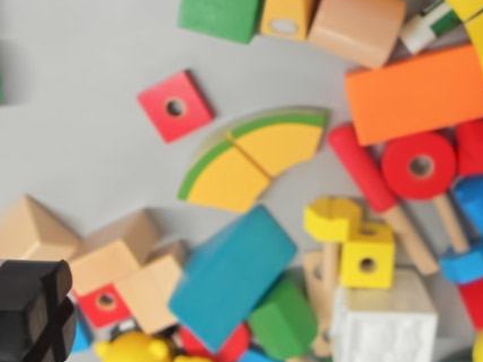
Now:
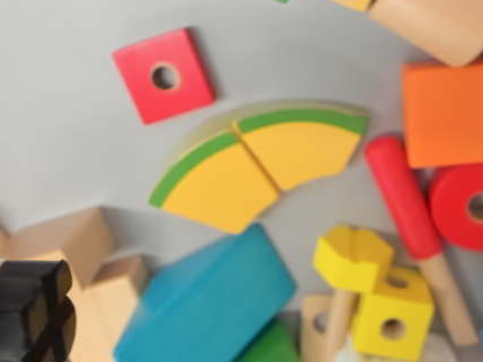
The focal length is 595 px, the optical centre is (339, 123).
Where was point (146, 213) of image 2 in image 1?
[178, 207]
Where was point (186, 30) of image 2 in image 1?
[185, 72]
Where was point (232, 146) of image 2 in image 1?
[229, 149]
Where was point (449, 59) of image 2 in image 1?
[370, 63]
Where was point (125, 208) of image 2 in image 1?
[162, 207]
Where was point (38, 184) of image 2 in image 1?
[97, 199]
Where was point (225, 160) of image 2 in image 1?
[226, 160]
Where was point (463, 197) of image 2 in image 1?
[404, 161]
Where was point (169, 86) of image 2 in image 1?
[179, 113]
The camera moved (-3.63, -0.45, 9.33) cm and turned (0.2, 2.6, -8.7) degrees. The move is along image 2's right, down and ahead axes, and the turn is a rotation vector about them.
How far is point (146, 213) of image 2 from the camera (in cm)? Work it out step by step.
In image 1: (178, 207)
Lens distortion: small
With the camera's turn undone = (178, 207) rotated by (-0.2, -2.6, 8.7) degrees = (137, 183)
Disparity in y = 183 - 213 = -30 px
Pixels from centre = 183 - 123 = 60 px
Depth = (focal length * move down - pixels from centre * move ahead) / disparity = (595 * (-0.45) - 60 * 9.33) / (-30) = (-267.75 - 559.8) / (-30) = -827.55 / (-30) = 27.6 cm
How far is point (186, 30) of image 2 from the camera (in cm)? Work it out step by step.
In image 1: (185, 72)
Lens distortion: small
With the camera's turn undone = (185, 72) rotated by (-0.2, -2.6, 8.7) degrees = (165, 48)
Disparity in x = 165 - 186 = -21 px
Pixels from centre = 165 - 339 = -174 px
Depth = (focal length * move right - pixels from centre * move ahead) / disparity = (595 * (-3.63) - (-174) * 9.33) / (-21) = (-2159.85 - (-1623.42)) / (-21) = -536.43 / (-21) = 25.5 cm
